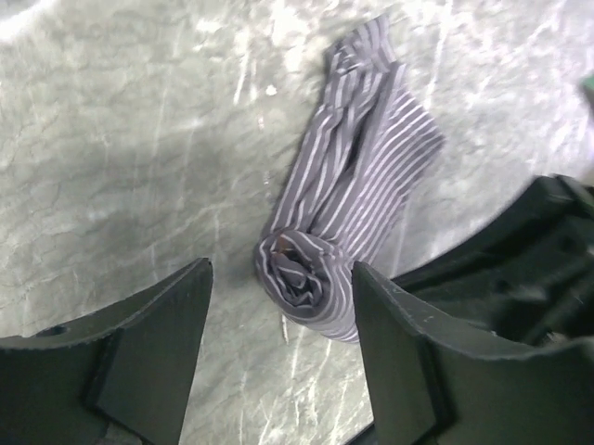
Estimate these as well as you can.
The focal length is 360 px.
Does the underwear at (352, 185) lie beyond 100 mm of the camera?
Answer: Yes.
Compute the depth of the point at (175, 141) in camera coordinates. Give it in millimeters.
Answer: 165 mm.
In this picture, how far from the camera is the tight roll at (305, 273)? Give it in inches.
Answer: 7.4 in.
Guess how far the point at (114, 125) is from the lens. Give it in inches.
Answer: 5.9 in.
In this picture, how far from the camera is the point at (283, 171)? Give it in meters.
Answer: 0.205 m.
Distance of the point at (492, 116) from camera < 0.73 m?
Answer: Yes.
